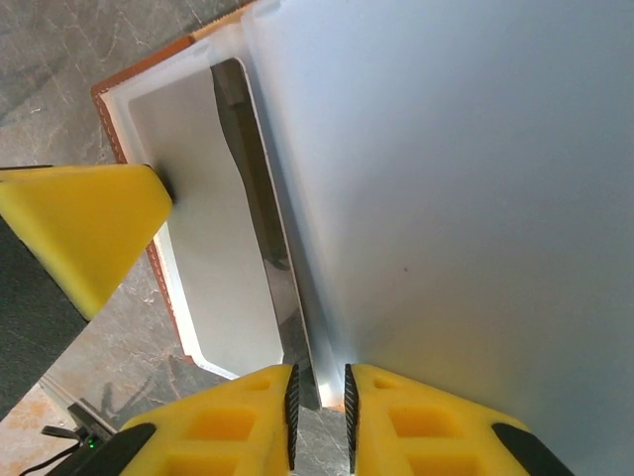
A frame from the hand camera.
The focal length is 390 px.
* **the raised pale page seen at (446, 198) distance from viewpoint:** 68mm
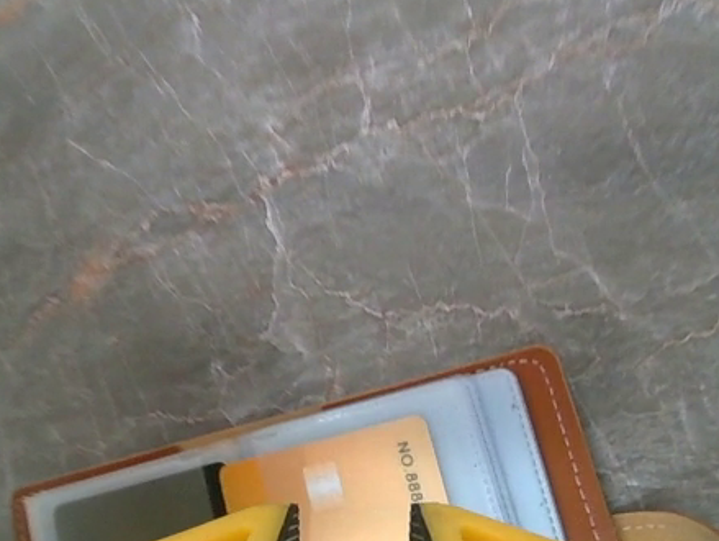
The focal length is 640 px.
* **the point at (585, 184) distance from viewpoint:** 154mm
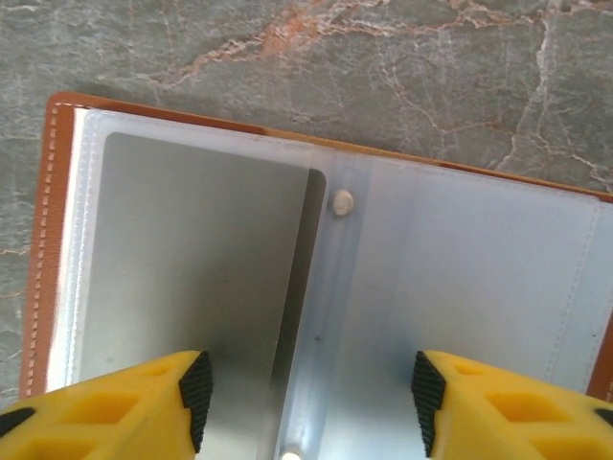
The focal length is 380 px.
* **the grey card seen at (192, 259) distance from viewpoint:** 96mm
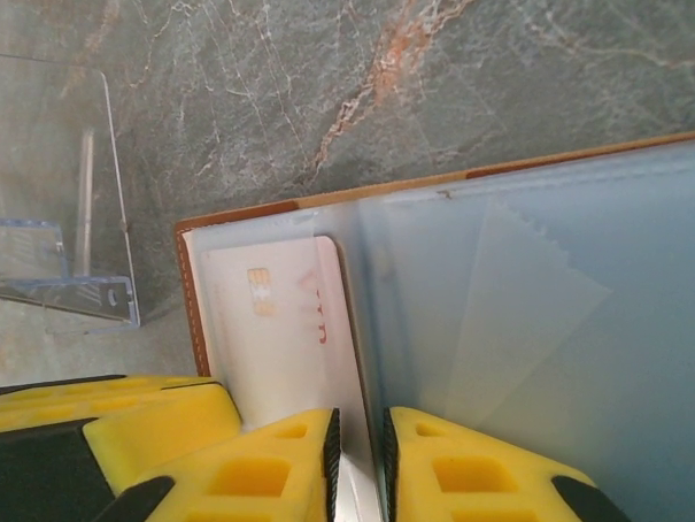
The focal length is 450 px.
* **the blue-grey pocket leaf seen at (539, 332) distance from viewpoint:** 69mm
